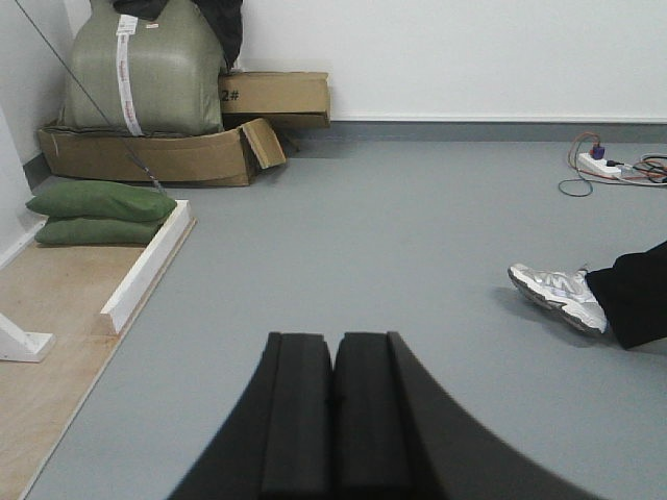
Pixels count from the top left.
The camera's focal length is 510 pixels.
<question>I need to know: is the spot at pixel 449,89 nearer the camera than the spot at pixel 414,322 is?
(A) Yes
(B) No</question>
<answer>B</answer>
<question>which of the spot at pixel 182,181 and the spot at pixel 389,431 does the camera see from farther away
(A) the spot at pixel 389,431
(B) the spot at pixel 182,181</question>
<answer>B</answer>
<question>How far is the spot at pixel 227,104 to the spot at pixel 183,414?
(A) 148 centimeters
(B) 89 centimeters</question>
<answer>A</answer>
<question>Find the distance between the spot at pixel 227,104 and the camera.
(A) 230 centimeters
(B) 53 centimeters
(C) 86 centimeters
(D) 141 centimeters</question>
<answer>A</answer>
